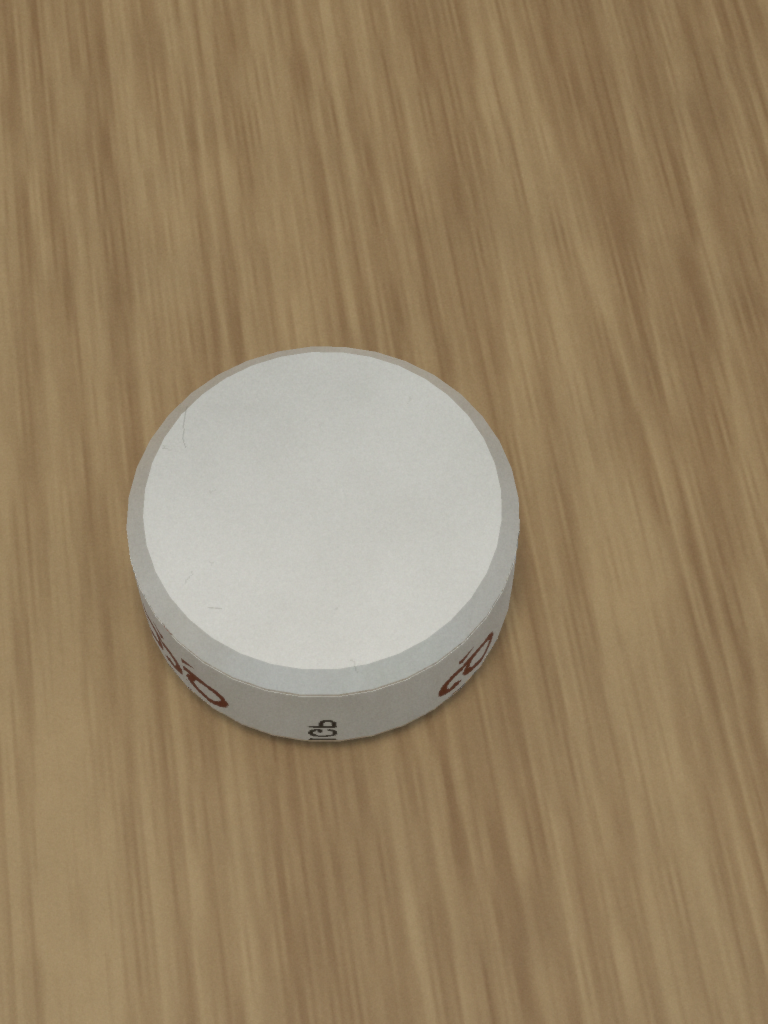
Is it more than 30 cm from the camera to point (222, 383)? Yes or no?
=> Yes.
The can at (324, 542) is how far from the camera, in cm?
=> ~41.0 cm.
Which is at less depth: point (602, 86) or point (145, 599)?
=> Point (145, 599).
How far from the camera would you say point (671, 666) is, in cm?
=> ~43.4 cm.
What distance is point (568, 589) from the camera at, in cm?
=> ~44.3 cm.
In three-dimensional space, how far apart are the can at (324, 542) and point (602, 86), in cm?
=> ~17.2 cm.
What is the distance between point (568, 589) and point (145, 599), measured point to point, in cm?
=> ~9.9 cm.
